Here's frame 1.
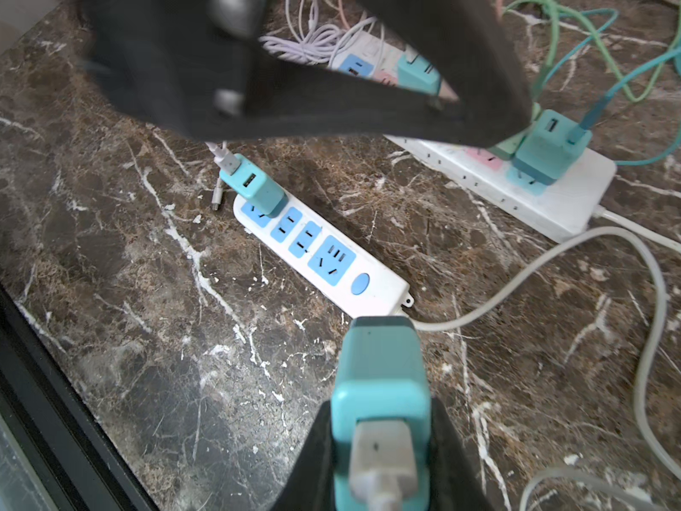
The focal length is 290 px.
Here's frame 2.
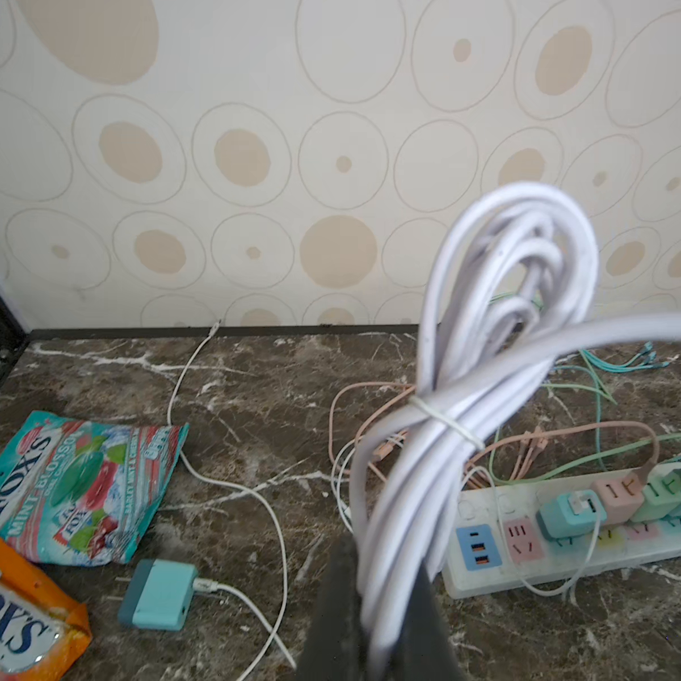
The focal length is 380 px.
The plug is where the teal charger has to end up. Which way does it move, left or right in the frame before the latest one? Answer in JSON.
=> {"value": "right"}
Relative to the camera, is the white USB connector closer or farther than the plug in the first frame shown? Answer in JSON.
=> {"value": "closer"}
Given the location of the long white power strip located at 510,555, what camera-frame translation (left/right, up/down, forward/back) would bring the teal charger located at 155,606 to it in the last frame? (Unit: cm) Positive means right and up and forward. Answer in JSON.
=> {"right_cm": 28.8, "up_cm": 1.2, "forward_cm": 4.8}
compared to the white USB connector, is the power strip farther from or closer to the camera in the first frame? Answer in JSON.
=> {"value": "farther"}
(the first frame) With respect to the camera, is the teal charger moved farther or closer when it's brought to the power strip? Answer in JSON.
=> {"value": "farther"}
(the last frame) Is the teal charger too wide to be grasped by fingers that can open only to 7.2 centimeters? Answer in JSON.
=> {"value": false}
